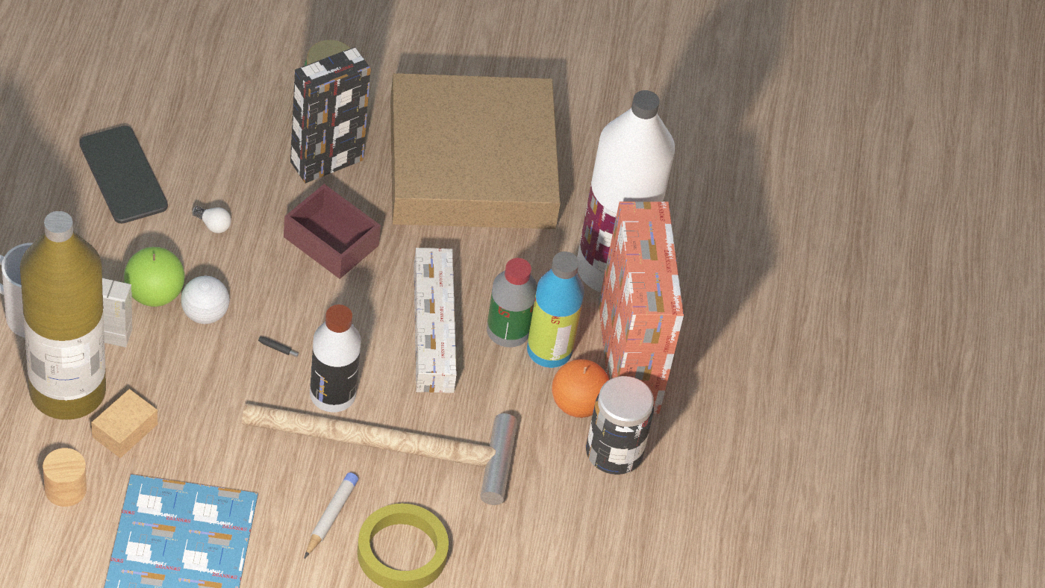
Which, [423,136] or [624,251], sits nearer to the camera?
[624,251]

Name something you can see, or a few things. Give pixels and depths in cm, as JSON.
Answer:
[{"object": "bottle", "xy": [63, 321], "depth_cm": 301.6}, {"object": "box", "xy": [329, 114], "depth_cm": 332.8}]

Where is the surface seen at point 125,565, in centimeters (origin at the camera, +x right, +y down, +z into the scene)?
(-43.8, 30.0, 305.0)

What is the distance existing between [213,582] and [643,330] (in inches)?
21.88

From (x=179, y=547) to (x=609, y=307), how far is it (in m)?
0.58

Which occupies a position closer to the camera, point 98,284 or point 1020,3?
point 98,284

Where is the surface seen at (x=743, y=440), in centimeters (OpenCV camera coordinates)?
(25.9, 17.2, 324.5)

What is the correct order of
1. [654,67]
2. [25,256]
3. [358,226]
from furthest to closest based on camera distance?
1. [654,67]
2. [358,226]
3. [25,256]

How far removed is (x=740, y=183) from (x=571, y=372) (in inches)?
16.55

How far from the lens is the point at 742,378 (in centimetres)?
329.9

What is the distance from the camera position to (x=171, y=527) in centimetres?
308.5

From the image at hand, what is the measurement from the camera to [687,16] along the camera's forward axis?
3644 mm

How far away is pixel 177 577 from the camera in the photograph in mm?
3047

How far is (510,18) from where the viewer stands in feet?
11.84

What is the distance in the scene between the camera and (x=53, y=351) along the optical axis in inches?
120.52

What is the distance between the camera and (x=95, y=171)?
3378 mm

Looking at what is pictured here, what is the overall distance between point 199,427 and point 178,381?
6.9cm

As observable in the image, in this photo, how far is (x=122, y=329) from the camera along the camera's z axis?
3208mm
